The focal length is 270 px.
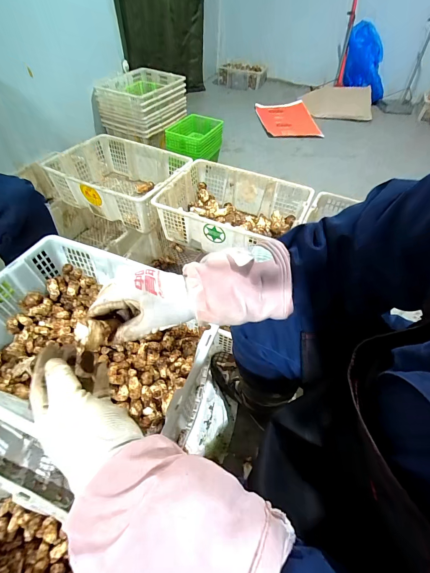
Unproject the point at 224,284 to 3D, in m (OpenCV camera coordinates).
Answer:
(0.012, -0.003, 0.327)

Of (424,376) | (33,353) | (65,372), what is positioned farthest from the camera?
(33,353)

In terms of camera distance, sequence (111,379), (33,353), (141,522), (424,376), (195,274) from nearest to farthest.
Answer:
(424,376), (141,522), (195,274), (111,379), (33,353)

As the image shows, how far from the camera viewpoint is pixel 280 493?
11.17 inches

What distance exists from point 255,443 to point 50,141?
1.807 metres

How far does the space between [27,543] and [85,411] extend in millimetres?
608

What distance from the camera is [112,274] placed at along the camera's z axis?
0.643 metres

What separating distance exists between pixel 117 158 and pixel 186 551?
1.443m

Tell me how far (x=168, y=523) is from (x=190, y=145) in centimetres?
168.5

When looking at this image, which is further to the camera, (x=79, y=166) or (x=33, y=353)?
(x=79, y=166)

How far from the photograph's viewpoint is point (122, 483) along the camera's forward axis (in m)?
0.201

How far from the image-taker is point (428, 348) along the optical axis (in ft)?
0.544

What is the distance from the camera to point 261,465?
31.1 centimetres

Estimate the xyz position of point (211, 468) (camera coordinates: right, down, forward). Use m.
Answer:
(-0.003, 0.154, 0.227)

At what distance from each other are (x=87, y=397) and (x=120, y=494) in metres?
0.084

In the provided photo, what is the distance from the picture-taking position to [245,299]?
1.101 feet

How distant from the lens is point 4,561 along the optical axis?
548 millimetres

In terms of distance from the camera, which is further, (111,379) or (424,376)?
(111,379)

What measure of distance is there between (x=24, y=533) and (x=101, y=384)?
522 millimetres

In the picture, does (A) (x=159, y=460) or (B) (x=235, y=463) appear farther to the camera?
(B) (x=235, y=463)

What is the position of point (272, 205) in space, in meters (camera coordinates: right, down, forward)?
(0.230, -0.325, 1.071)

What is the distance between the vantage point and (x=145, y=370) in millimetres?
594

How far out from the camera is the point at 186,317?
34.6 cm
